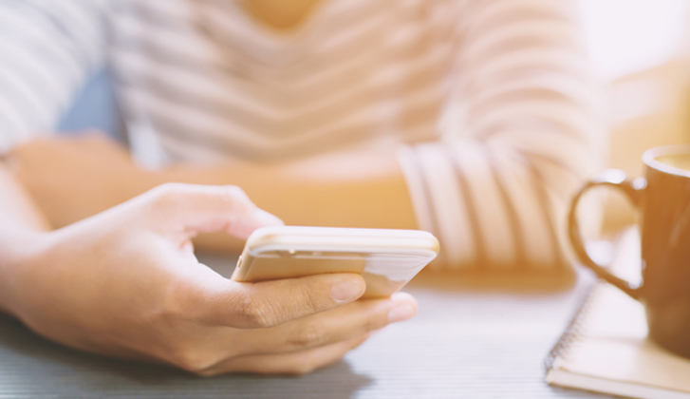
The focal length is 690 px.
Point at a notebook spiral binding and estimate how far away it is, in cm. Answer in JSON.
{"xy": [571, 329], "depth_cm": 33.6}
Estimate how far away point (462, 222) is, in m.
0.43
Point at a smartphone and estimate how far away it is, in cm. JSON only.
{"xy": [338, 255], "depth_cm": 23.7}
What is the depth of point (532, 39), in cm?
47.6
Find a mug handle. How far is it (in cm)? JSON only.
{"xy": [574, 224], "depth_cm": 35.0}
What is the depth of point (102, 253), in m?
0.29
